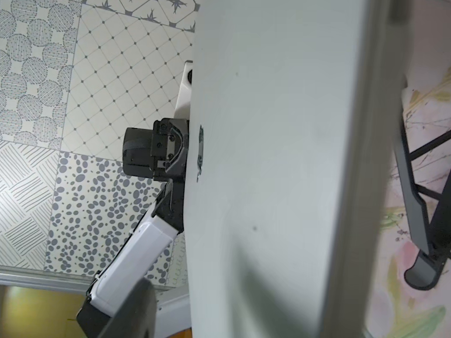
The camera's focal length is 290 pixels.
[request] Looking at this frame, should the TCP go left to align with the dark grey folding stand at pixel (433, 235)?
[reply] No
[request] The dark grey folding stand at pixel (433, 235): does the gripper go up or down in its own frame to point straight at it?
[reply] down
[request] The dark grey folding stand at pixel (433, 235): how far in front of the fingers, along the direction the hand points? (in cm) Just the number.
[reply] 19.4
